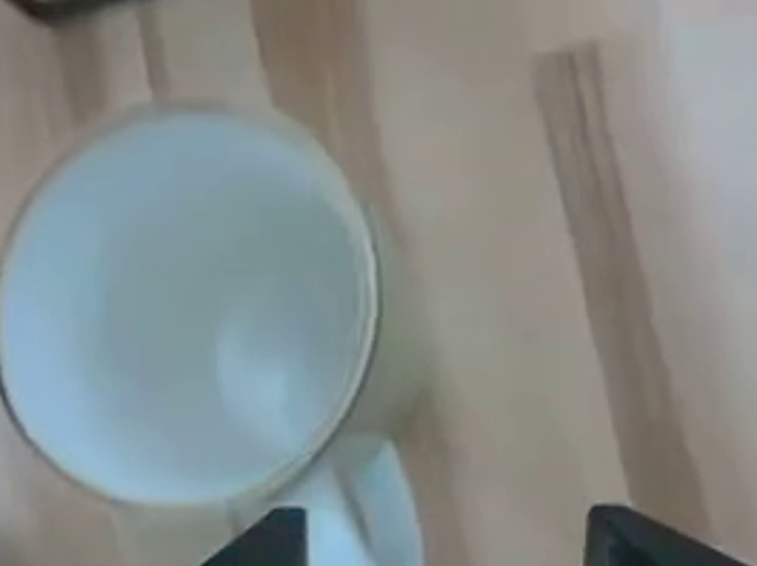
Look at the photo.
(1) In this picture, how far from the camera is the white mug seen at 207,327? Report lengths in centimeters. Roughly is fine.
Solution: 32
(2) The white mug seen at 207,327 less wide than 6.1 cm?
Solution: No.
